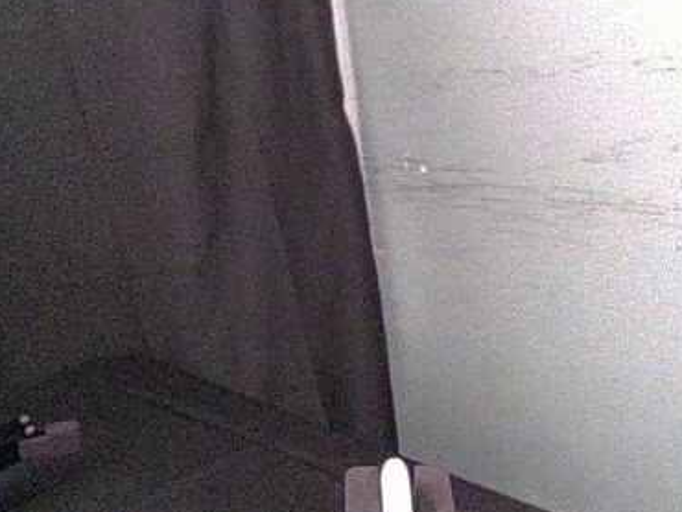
The depth of pixel [590, 111] is 71.4 cm.
The distance between the lens and pixel [146, 398] is 77.2 cm.
The range from the camera to pixel [179, 148] is 87.9 cm.
From the camera's viewpoint, the farther of pixel [15, 304] and pixel [681, 140] is pixel [15, 304].
The distance between the camera and pixel [498, 205] comes out to 82.3 cm.
